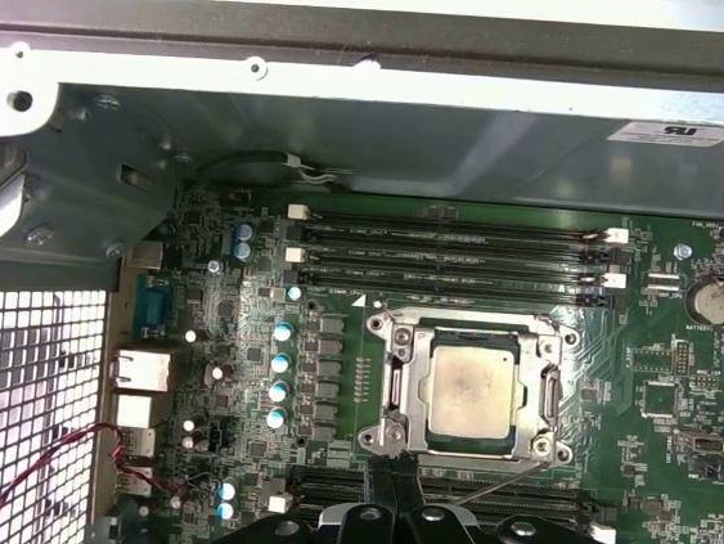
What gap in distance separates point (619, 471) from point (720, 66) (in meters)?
0.207

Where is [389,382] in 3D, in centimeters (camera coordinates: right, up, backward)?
(1.3, -5.3, -24.4)

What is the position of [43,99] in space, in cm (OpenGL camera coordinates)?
(-6.7, 3.6, -10.5)

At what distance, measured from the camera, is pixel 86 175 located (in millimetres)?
144

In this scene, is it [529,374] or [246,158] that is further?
[529,374]

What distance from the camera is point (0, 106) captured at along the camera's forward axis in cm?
10.5

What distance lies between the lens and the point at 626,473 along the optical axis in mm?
247

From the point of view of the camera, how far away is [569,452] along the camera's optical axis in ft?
0.810

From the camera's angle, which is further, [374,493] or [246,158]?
[246,158]

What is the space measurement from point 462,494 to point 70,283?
19.5 centimetres

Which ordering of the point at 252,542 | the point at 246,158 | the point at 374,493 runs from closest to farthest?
the point at 252,542
the point at 374,493
the point at 246,158

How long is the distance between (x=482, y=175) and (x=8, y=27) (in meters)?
0.158

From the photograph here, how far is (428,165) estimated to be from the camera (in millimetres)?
200

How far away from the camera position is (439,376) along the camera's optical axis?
0.242 meters

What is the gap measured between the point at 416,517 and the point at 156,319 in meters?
0.174

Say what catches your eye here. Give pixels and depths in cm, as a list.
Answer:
- dull square cpu [471, 390]: 24.1 cm
- metal cpu cover [400, 387]: 24.3 cm

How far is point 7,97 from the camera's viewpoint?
10.5 centimetres

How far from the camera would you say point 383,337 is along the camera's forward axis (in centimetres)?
24.9
